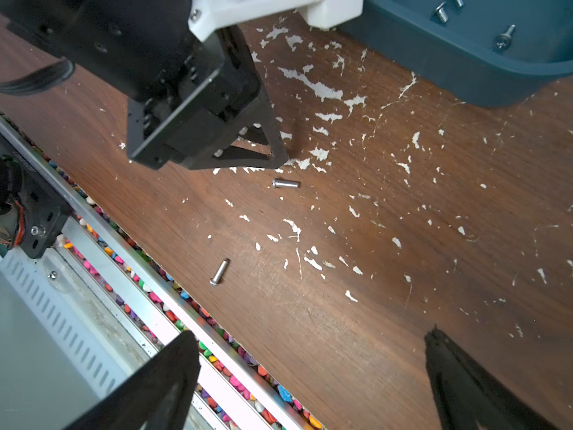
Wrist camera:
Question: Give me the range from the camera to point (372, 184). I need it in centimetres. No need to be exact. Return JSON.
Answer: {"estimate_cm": 19}

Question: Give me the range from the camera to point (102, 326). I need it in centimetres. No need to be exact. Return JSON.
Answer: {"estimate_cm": 27}

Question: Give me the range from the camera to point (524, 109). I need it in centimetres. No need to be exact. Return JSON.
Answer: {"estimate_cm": 16}

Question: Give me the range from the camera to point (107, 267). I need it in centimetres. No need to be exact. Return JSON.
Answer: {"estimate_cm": 28}

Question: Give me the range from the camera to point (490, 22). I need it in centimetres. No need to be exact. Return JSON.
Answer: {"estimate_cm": 17}

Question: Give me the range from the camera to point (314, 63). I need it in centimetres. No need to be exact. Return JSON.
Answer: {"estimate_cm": 22}

